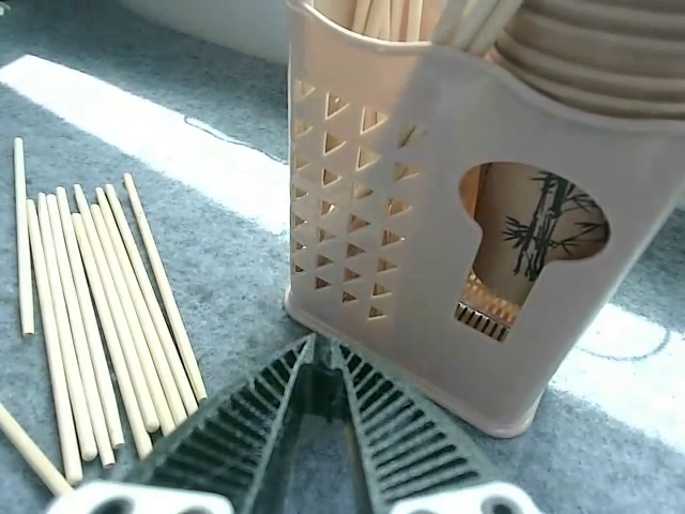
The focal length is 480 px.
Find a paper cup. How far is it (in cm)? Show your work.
Location: (536, 218)
Endpoints: (482, 228), (602, 247)
Apparent size = sqrt((602 - 482)^2 + (247 - 228)^2) = 121 px
Actual size ≈ 4.1 cm
Depth = focal length * actual size / apparent size = 480 * 4.1 / 121 = 16.3 cm
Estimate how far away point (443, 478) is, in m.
0.08
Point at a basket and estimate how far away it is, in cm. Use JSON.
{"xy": [386, 238], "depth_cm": 19.5}
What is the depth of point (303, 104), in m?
0.18
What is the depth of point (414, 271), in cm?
19.6
